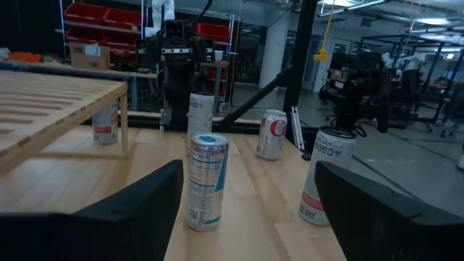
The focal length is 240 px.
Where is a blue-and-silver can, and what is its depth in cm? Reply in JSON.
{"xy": [206, 180], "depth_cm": 31.7}
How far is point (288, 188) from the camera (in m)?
0.494
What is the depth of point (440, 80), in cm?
429.4
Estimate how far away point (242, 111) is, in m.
0.776
